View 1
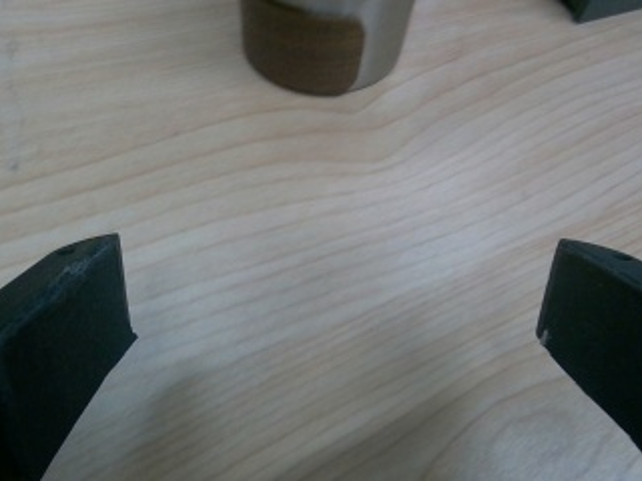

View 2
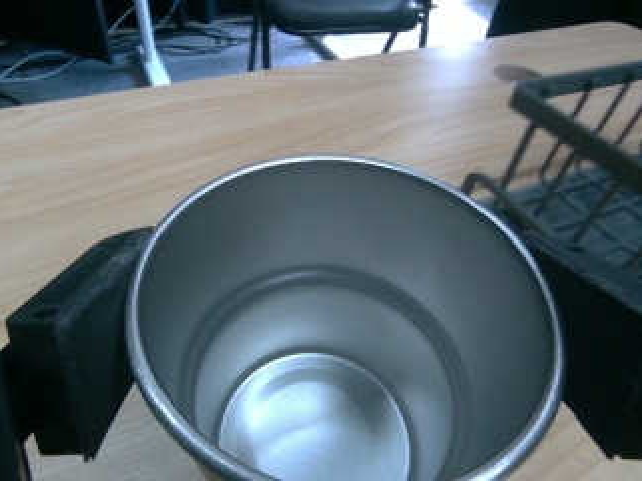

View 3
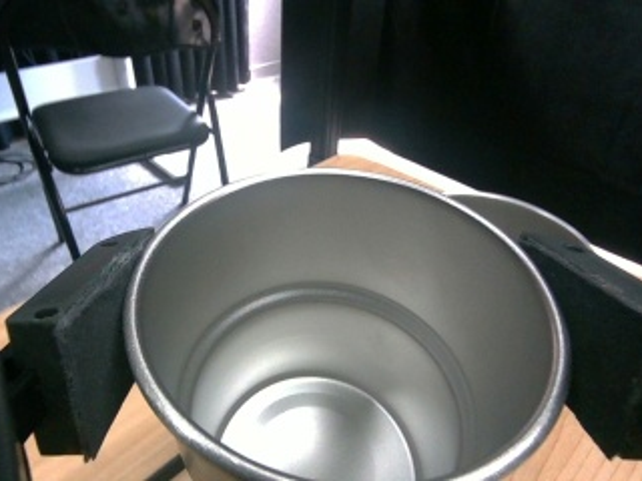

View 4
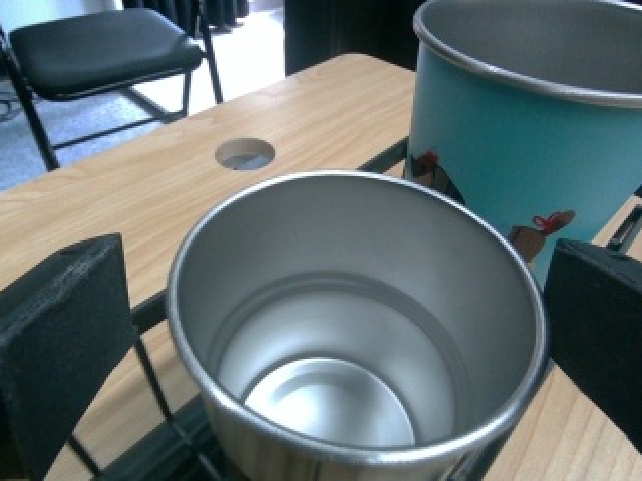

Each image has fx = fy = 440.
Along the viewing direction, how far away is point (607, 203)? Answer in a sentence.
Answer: The depth of point (607, 203) is 5.1 inches.
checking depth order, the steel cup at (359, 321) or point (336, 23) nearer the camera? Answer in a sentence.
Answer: Checking the steel cup at (359, 321) against point (336, 23), the one with less depth is the steel cup at (359, 321).
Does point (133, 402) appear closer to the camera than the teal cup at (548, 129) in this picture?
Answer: no
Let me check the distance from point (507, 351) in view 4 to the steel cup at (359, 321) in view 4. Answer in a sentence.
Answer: The distance from point (507, 351) in view 4 to the steel cup at (359, 321) in view 4 is 2.3 inches.
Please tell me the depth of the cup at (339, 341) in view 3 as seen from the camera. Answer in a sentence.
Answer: The camera is separated from the cup at (339, 341) in view 3 by 5.0 inches.
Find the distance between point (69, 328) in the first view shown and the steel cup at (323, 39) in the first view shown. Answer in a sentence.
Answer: The direct distance between point (69, 328) in the first view shown and the steel cup at (323, 39) in the first view shown works out to 4.9 inches.
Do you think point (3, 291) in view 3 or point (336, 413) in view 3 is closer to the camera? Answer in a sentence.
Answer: Between point (3, 291) in view 3 and point (336, 413) in view 3, the one closer to the camera is point (336, 413) in view 3.
